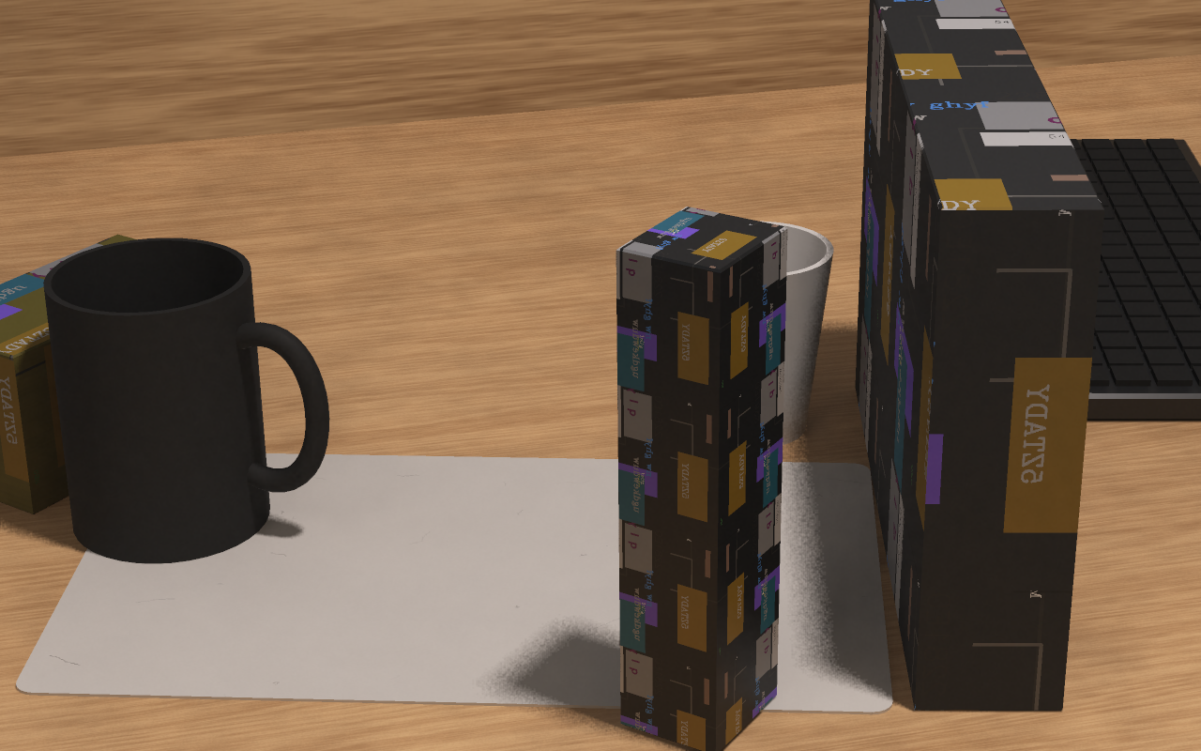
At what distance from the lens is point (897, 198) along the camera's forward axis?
0.911 metres

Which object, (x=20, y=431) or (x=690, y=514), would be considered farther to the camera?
(x=20, y=431)

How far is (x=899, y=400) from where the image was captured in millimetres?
905

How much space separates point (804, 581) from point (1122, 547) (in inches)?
5.37

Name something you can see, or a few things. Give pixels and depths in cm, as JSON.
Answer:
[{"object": "box", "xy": [700, 473], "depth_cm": 78.4}]

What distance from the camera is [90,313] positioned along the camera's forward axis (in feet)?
3.003

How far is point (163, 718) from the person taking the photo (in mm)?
856

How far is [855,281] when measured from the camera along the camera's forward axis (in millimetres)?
1228

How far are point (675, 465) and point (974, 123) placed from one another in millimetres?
176

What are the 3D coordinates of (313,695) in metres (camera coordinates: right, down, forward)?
(-0.107, 0.119, 0.867)

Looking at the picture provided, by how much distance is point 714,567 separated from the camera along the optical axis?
0.796m

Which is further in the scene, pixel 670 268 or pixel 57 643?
pixel 57 643

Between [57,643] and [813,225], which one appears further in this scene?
[813,225]

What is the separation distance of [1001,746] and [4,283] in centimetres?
49.1

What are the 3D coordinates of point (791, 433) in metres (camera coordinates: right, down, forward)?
(0.086, 0.026, 1.053)

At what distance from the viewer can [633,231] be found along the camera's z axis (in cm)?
129.8

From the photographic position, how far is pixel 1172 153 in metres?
1.353

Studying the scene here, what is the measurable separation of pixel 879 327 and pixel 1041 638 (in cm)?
19.0
